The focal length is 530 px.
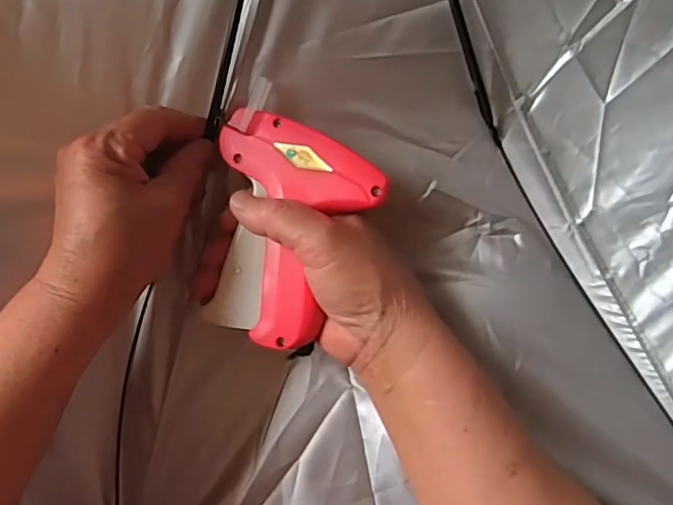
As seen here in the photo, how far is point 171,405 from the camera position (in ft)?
1.07

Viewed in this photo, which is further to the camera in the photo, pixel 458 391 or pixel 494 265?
pixel 494 265

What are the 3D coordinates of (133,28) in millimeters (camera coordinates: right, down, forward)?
(-117, -129, 289)

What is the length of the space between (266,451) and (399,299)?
0.434ft

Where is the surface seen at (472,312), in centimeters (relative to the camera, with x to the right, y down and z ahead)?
(7.6, 3.4, 31.8)

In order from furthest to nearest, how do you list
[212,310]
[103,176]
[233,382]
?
[233,382] → [212,310] → [103,176]

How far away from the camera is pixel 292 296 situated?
290 millimetres

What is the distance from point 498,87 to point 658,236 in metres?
0.12

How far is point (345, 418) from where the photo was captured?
0.33 m

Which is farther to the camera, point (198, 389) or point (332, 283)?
point (198, 389)

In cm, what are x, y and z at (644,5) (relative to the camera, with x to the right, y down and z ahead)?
(16.1, -13.1, 29.0)

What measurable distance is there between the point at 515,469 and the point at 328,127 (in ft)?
0.67

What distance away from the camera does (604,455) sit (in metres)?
0.30

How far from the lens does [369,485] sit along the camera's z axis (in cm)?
32.0

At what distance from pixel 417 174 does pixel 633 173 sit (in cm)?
11.7

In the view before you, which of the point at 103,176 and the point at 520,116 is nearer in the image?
the point at 103,176

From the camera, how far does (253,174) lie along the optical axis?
0.978ft

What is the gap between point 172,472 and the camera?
321 mm

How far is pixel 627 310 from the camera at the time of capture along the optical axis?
0.32 meters

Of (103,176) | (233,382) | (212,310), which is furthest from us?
(233,382)

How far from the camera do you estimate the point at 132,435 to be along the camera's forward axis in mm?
323

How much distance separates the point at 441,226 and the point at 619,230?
3.80 inches

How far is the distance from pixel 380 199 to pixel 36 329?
0.584 ft
